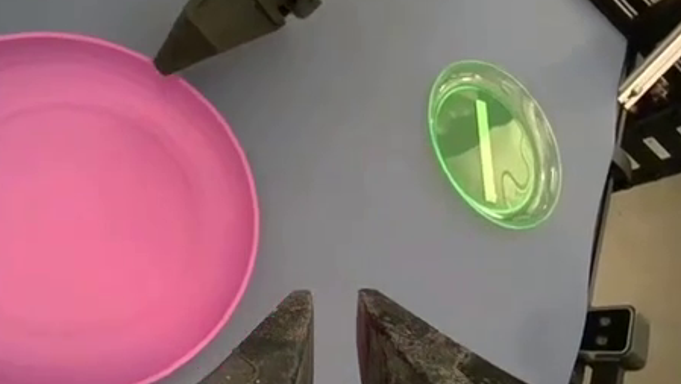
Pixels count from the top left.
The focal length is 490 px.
Prompt: Quick check: is the hand left or right of the green plate at (493, 140) in the frame?
Response: left

Prompt: Using the green plate at (493, 140) as the anchor, say whether the pink plate at (44, 208) is right or left of it in the image.
Response: left

Prompt: to bring the pink plate at (44, 208) to the green plate at (493, 140), closer to camera or farther from camera?
Response: farther

Prompt: Toward the pink plate at (44, 208), does the green plate at (493, 140) need to move up or down in the image?
Response: down

